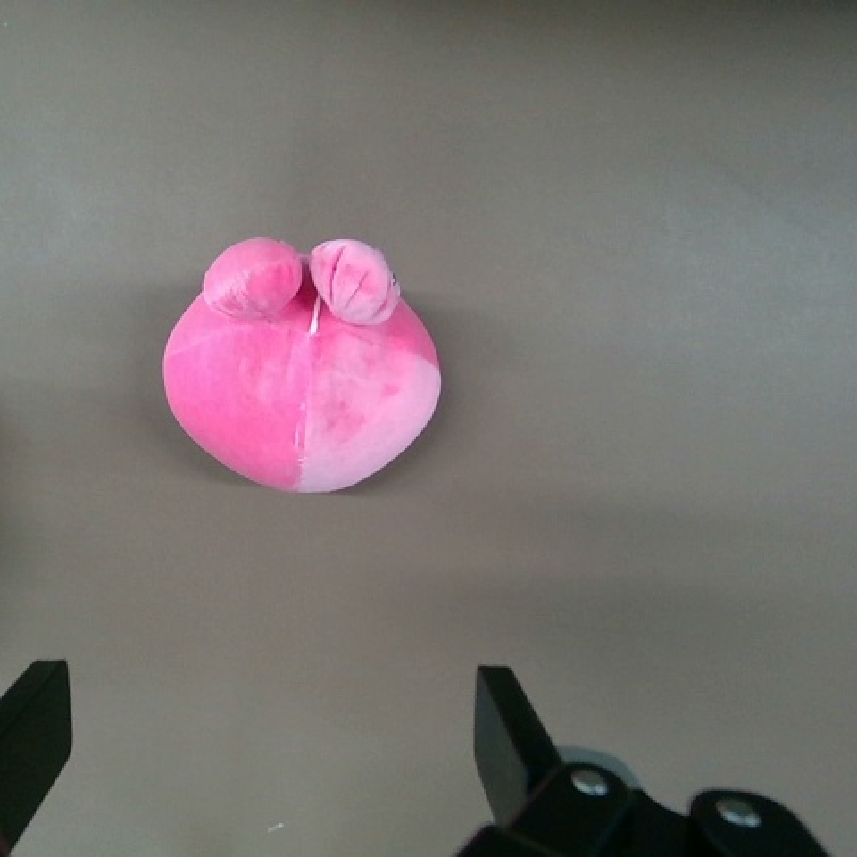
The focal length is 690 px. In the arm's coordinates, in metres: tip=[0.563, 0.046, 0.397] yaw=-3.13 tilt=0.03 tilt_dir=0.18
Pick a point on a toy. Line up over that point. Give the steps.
Toy: pixel (304, 370)
Where the gripper would land: (318, 470)
Gap right in the picture ≈ -0.006 m
Gap up in the picture ≈ 0.065 m
Picture right, in the arm's axes = (cos(yaw), sin(yaw)) = (cos(-3.13), sin(-3.13)) = (-1.000, -0.012)
Picture up, in the arm's axes = (-sin(yaw), cos(yaw)) = (0.012, -1.000)
Move = gap right · picture right + gap up · picture up = -0.006 · (-1.000, -0.012) + 0.065 · (0.012, -1.000) = (0.007, -0.065) m
Goal = tip + move = (0.563, 0.046) + (0.007, -0.065) = (0.570, -0.019) m
Distance to move = √(0.007² + (-0.065)²) = 0.065 m
Lined up already (within 0.02 m)? 0.065 ≥ 0.02, so no
